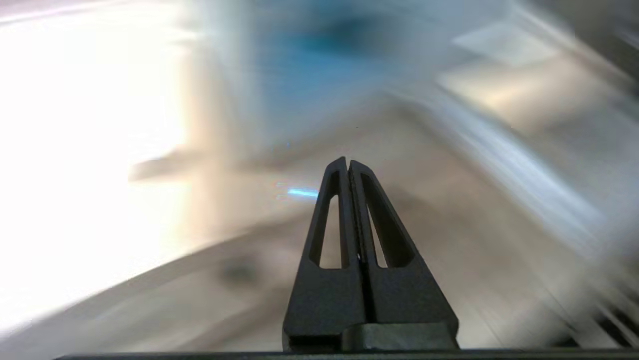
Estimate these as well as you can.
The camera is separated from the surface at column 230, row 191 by 558 mm.
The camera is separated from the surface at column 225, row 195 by 556 mm.
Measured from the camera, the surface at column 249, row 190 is 563 mm away.
